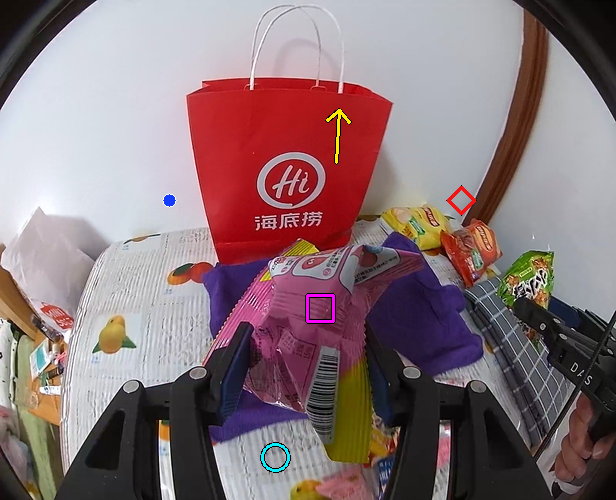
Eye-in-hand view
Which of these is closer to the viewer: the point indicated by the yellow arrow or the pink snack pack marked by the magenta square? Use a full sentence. In the comparison between the point indicated by the yellow arrow and the pink snack pack marked by the magenta square, the closer to the camera is the pink snack pack marked by the magenta square.
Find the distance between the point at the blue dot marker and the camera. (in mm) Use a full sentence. The distance from the camera to the point at the blue dot marker is 373 mm.
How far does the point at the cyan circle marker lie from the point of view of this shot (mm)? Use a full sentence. The distance from the camera to the point at the cyan circle marker is 191 mm.
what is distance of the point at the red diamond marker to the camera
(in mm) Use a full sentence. The camera sees the point at the red diamond marker at a depth of 550 mm.
